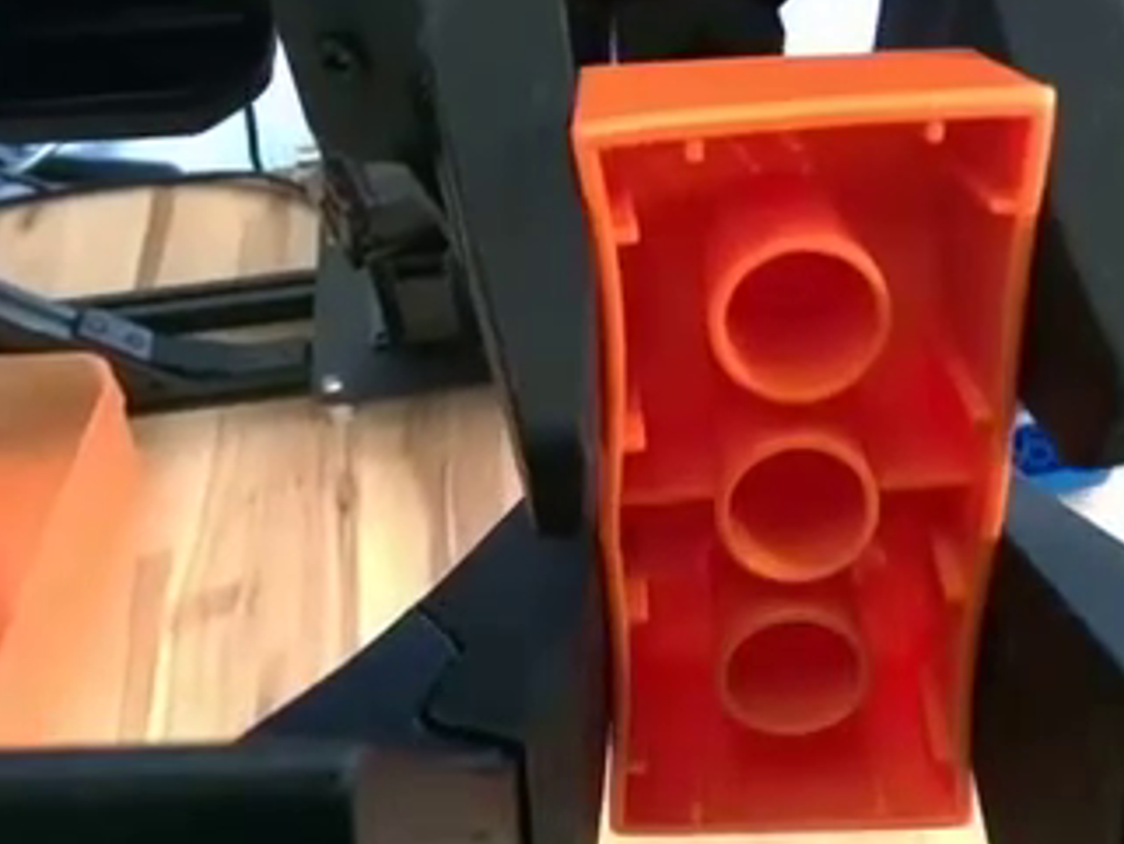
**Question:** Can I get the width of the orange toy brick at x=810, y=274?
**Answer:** 2.9 cm

